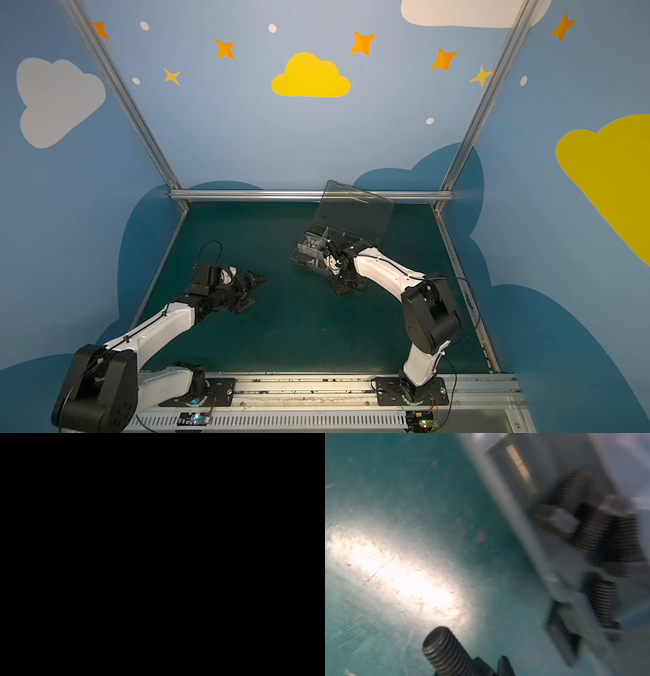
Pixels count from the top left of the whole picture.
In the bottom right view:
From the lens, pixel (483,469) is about 126 millimetres away.
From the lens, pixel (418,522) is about 130 millimetres away.
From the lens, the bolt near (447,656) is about 69 millimetres away.
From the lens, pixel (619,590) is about 151 millimetres away.
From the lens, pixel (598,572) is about 147 millimetres away.
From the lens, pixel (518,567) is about 141 millimetres away.
